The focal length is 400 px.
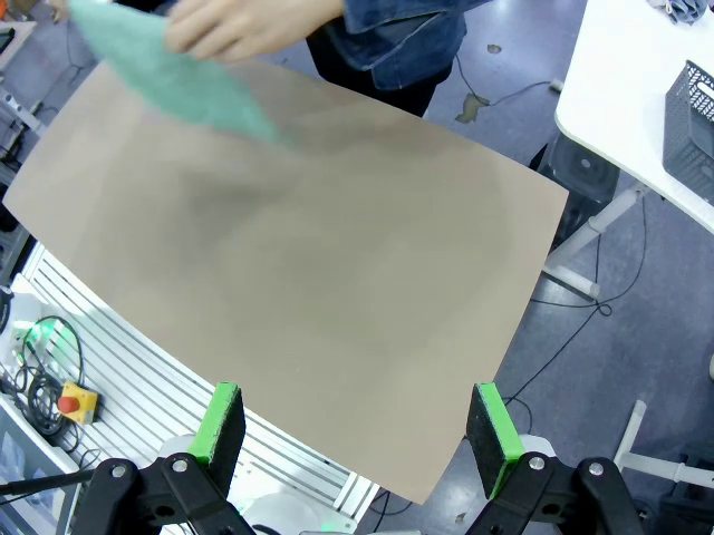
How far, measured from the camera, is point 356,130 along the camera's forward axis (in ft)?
2.37

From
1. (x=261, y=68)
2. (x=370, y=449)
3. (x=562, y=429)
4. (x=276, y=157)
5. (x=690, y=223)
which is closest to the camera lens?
(x=370, y=449)

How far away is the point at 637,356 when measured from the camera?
1422 millimetres

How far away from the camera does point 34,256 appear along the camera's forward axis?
85.2 cm

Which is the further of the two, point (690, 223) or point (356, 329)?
point (690, 223)

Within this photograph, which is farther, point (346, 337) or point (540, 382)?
point (540, 382)

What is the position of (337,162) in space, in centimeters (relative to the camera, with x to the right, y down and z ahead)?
(-3.8, -20.2, 70.5)

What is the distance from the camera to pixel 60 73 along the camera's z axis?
6.958 feet

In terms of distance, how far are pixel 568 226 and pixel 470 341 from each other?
107.3cm

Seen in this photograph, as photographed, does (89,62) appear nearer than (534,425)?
No

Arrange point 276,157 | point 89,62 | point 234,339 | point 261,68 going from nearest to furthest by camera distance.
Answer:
point 234,339
point 276,157
point 261,68
point 89,62

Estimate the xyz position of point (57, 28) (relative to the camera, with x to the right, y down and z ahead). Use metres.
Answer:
(-2.636, -2.158, 2.316)

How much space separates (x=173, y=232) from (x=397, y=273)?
411 mm

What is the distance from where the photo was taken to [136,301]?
25.75 inches

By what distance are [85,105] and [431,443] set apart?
1.09m

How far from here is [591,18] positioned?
819 mm

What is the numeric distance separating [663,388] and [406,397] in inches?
59.78

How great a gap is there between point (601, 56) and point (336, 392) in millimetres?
987

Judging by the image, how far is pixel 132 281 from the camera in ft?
2.18

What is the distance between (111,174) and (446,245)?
70.0 centimetres

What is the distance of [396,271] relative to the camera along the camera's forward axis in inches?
25.47

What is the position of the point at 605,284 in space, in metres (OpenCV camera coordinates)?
(1.059, 0.043, 1.515)

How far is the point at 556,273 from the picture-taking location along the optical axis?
1518mm
